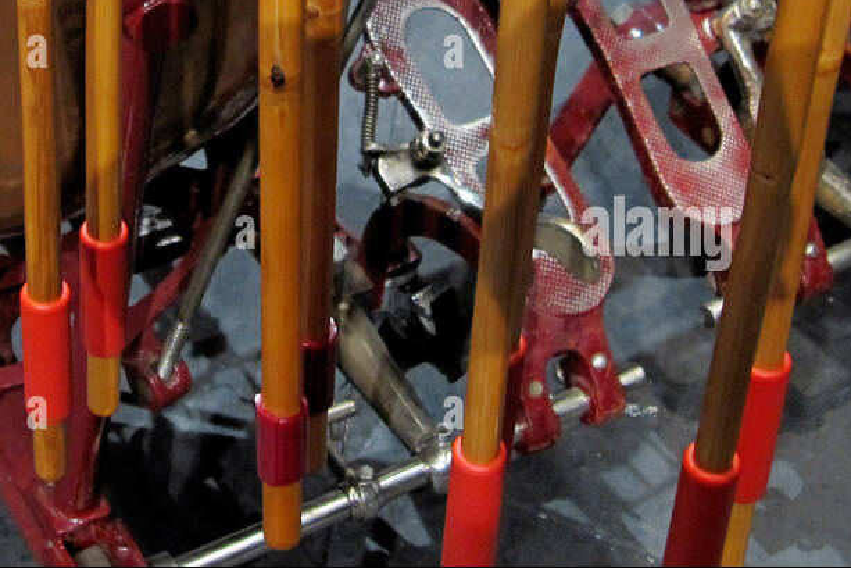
(1) Distance of the red tape on stick at (760, 431) from the lens? Spell it out.
Solution: Thirty-two inches
(2) How long is the red tape on stick at (760, 431) in actual size? Spell it out.
Solution: Two inches
